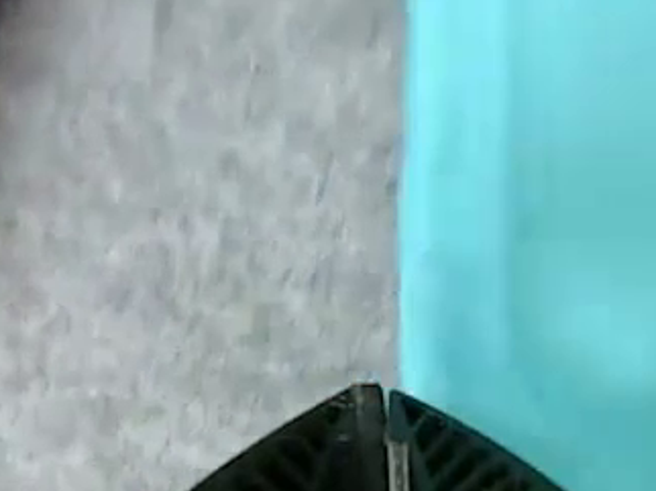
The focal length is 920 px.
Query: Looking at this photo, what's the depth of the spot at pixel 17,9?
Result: About 6.8 in.
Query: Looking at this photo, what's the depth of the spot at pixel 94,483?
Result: About 7.6 in.
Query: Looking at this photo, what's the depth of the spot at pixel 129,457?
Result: About 7.5 in.
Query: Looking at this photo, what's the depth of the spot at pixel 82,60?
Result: About 6.8 in.
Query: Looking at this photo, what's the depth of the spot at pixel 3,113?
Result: About 7.0 in.
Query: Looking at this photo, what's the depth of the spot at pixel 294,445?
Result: About 4.6 in.
